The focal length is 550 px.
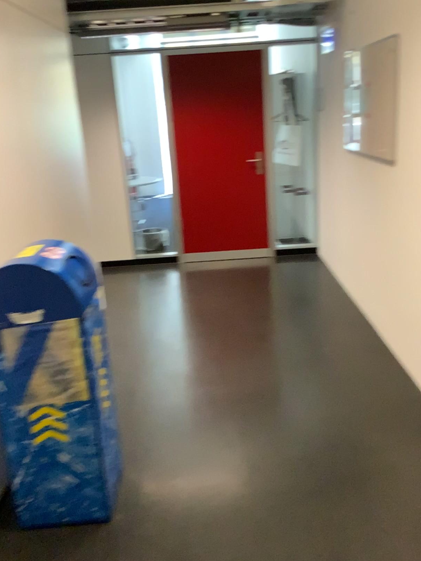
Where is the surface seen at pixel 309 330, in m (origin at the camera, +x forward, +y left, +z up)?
(3.93, -0.71, -0.36)

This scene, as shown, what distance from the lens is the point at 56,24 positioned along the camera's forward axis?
3631mm

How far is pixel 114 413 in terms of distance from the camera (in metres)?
2.71

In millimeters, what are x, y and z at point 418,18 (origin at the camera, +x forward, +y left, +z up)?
(2765, -1070, 1349)

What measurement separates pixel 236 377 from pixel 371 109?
1776 millimetres

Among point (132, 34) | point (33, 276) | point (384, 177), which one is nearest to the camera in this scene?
point (33, 276)

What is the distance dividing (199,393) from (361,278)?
1483mm

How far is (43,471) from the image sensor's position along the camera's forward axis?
2152mm

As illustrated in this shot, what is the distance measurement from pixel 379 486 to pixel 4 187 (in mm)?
2066

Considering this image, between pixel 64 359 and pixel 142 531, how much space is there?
0.75 m

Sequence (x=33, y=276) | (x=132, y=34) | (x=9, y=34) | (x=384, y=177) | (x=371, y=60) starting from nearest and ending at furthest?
(x=33, y=276) → (x=9, y=34) → (x=371, y=60) → (x=384, y=177) → (x=132, y=34)

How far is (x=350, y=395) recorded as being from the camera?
3.03 metres

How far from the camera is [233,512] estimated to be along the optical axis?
7.34ft

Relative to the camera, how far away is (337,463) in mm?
2483

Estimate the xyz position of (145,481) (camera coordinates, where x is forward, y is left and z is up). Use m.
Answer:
(2.46, 0.29, -0.89)

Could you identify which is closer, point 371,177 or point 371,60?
point 371,60

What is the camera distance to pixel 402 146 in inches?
118

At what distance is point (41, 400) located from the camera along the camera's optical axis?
6.81 feet

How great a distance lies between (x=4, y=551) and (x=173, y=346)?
1.88 metres

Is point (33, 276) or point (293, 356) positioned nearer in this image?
point (33, 276)

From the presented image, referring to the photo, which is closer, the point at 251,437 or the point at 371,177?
the point at 251,437

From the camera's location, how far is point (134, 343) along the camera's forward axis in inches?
154

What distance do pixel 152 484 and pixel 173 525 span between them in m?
0.28
